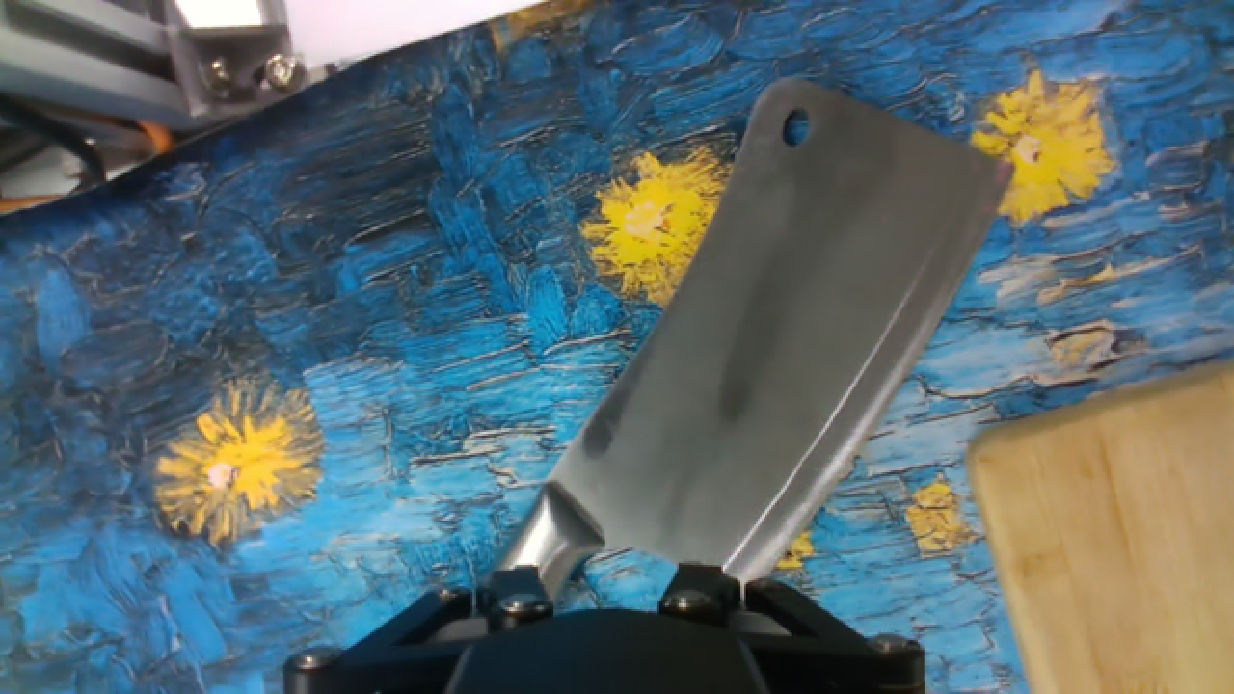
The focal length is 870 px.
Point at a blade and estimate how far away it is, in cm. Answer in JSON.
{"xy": [700, 469], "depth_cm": 29.5}
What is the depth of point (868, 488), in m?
0.295
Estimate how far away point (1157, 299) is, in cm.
28.5
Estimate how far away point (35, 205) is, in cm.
29.3
